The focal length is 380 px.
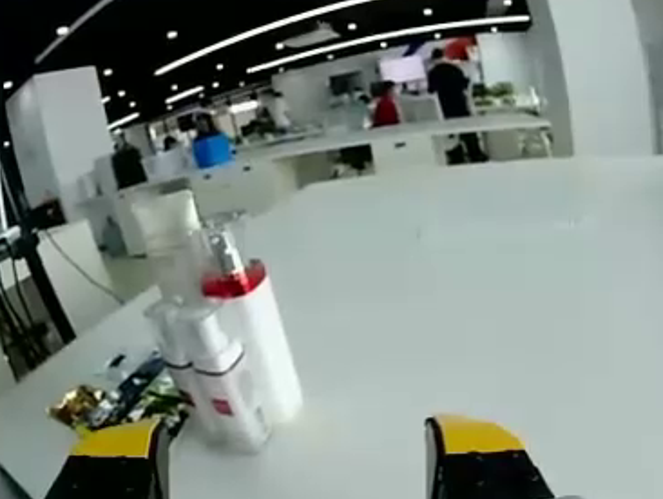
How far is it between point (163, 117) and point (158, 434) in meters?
5.518

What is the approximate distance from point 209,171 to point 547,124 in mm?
2539

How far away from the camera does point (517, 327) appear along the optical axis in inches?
12.86

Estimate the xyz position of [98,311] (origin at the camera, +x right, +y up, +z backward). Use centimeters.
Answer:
(-138.6, -36.9, -196.8)

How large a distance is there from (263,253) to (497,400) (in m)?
0.505

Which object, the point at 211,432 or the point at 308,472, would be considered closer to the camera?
the point at 308,472

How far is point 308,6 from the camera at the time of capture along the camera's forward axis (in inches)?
165.19

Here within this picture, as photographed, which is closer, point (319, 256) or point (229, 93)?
point (319, 256)

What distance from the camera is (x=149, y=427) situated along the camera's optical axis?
0.090 meters

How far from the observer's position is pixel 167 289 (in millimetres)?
266

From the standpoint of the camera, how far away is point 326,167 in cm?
371.8

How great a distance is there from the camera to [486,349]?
0.311 metres

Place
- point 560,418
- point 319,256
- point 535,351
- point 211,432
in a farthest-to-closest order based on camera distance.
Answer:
1. point 319,256
2. point 535,351
3. point 211,432
4. point 560,418

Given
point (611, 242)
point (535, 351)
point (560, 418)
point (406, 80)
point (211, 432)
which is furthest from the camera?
point (406, 80)

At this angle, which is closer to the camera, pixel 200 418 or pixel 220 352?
pixel 220 352

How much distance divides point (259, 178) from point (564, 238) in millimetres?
2589

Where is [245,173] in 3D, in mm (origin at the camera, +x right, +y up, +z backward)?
(-659, 592, -2871)

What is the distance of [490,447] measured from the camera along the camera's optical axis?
0.082 m

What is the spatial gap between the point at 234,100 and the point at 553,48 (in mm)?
4046

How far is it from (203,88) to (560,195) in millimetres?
5197

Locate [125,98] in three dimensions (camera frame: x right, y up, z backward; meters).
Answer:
(-2.859, 2.161, -4.554)

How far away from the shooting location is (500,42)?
4261 millimetres

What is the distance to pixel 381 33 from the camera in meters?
4.622
